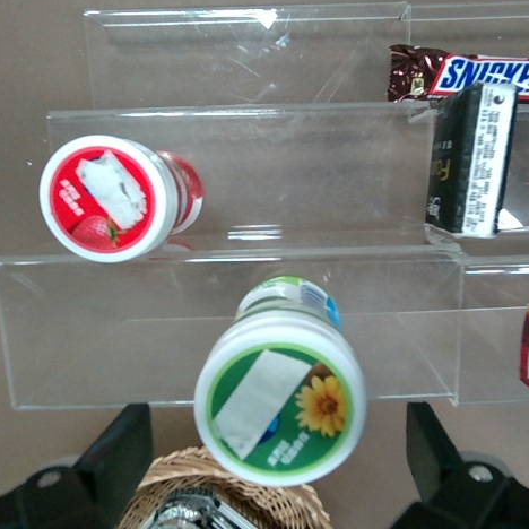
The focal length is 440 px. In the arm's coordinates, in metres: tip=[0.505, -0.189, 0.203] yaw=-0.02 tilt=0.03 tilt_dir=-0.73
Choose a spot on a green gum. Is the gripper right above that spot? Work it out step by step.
Green gum: pixel (280, 395)
Where the gripper would land: (280, 407)
Offset right in the image ≈ 0.002 m
Offset up in the image ≈ 0.015 m
Image right, in the arm's axes = (cos(yaw), sin(yaw)) = (cos(-0.02), sin(-0.02)) = (1.000, -0.020)
Image up, in the arm's axes = (-sin(yaw), cos(yaw)) = (0.020, 1.000)
Move = offset right × image right + offset up × image up = 0.002 × (1.000, -0.020) + 0.015 × (0.020, 1.000) = (0.002, 0.015) m
Goal = tip + move = (0.505, -0.189) + (0.002, 0.015) = (0.507, -0.174) m
Distance to move = √(0.002² + 0.015²) = 0.015 m
Lined up (within 0.02 m)? 0.015 < 0.02, so yes
